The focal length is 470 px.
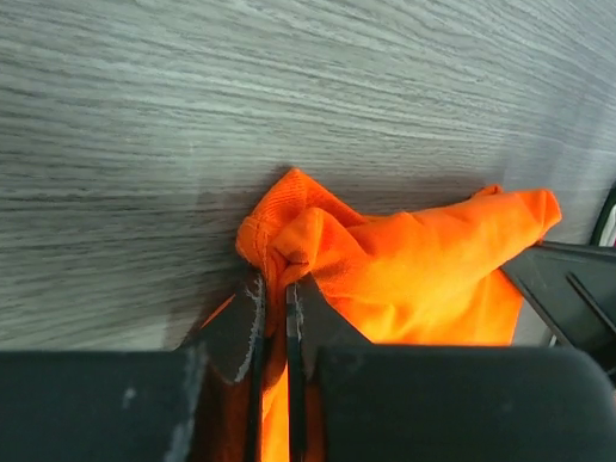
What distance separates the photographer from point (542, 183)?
301mm

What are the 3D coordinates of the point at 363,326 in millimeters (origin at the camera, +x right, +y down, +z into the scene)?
(19, 33, 165)

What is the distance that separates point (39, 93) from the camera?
0.093 metres

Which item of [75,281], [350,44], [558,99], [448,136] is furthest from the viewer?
[558,99]

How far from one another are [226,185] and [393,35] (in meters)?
0.078

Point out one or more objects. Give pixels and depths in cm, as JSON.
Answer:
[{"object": "cloth", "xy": [411, 268], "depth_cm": 16.6}]

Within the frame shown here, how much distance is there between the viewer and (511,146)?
0.250 m

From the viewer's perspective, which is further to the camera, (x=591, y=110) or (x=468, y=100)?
(x=591, y=110)

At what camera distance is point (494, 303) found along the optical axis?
0.820 ft

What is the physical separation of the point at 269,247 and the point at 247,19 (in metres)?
0.062

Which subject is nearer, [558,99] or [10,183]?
[10,183]

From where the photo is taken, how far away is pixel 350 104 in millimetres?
155

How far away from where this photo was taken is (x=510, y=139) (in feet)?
0.808

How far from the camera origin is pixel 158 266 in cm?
12.8

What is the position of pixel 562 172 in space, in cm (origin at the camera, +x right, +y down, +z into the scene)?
(17.2, -4.0, 31.9)

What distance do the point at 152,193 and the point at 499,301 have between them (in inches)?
7.90

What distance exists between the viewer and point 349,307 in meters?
0.157
